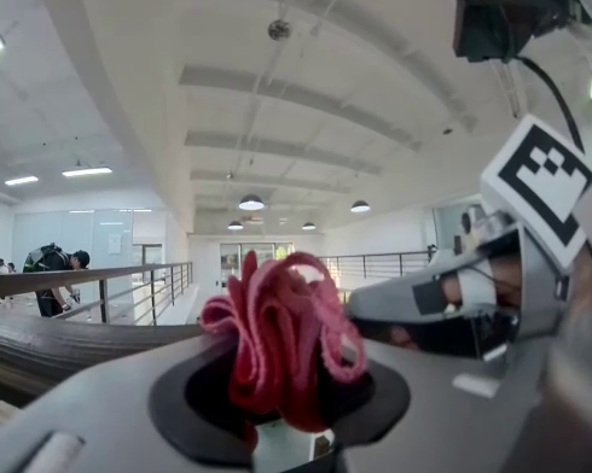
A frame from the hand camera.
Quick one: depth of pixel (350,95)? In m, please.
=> 2.677 m
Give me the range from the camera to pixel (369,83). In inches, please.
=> 95.8 in
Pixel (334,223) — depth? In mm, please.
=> 7373 mm
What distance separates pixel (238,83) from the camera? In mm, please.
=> 2181 mm
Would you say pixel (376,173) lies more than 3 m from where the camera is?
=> Yes
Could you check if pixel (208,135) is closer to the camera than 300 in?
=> Yes
